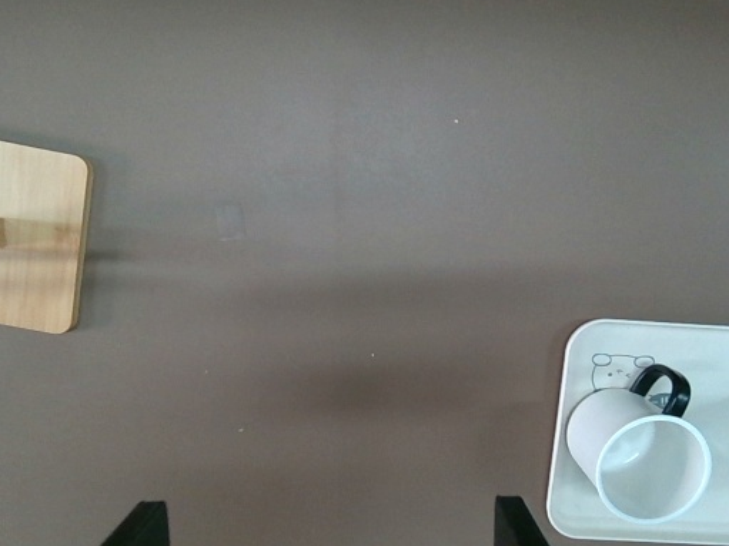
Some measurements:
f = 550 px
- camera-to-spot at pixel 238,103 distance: 48.3 centimeters.
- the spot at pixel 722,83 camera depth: 48.3 centimeters.
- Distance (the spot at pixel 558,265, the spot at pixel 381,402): 20.5 centimeters.
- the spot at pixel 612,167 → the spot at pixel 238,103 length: 33.1 centimeters.
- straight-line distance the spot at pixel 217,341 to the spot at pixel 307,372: 8.7 centimeters.
